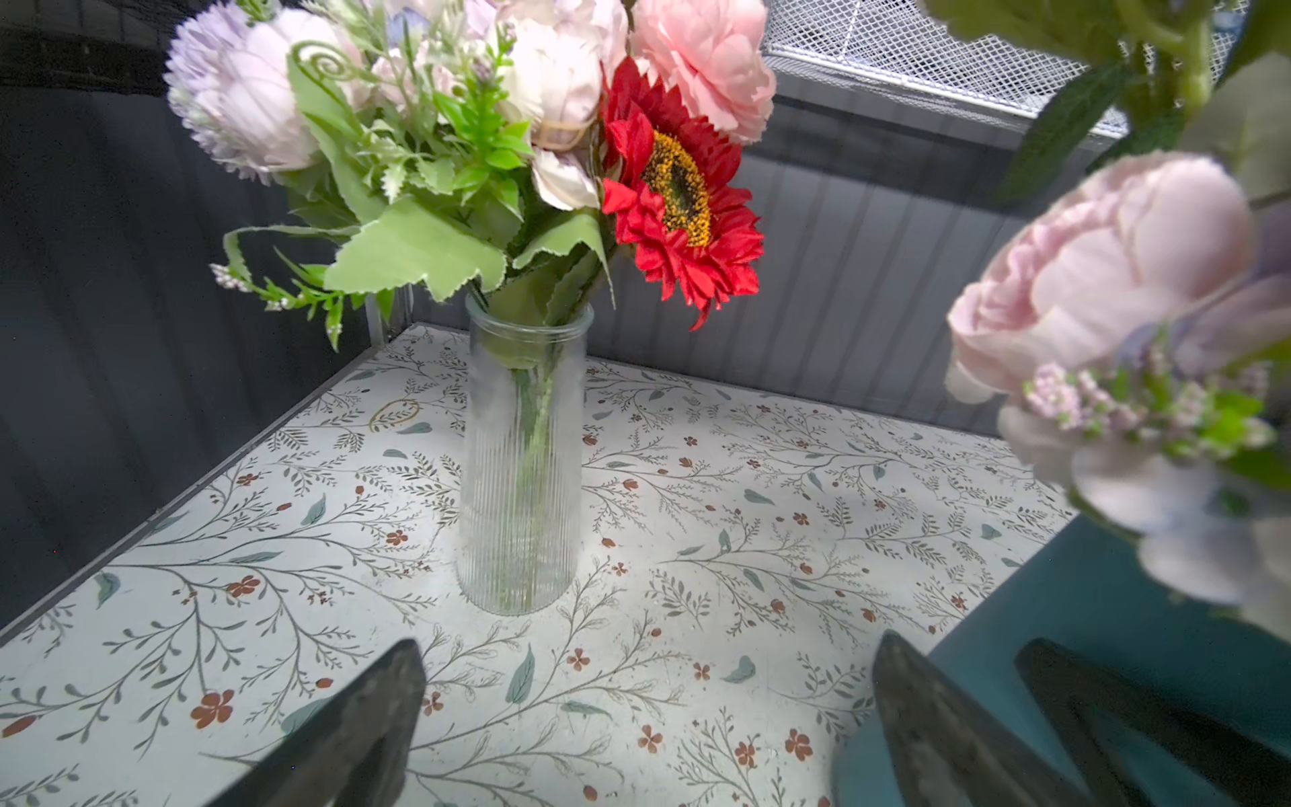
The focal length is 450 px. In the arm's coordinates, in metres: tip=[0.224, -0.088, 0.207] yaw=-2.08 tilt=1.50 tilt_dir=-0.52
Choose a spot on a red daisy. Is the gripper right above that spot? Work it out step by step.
Red daisy: pixel (678, 196)
Spot straight below the gripper: below the image
Gap right in the image ≈ 0.004 m
Gap up in the image ≈ 0.144 m
Image right, in the arm's axes = (cos(yaw), sin(yaw)) = (cos(-2.08), sin(-2.08)) = (-0.487, -0.873)
Image up, in the arm's axes = (-sin(yaw), cos(yaw)) = (0.873, -0.487)
Move = gap right · image right + gap up · image up = 0.004 · (-0.487, -0.873) + 0.144 · (0.873, -0.487) = (0.124, -0.074) m
Goal = tip + move = (0.224, -0.088) + (0.124, -0.074) = (0.348, -0.162) m
Distance to move = √(0.124² + (-0.074)²) = 0.144 m
Lined up (within 0.02 m)? 0.144 ≥ 0.02, so no
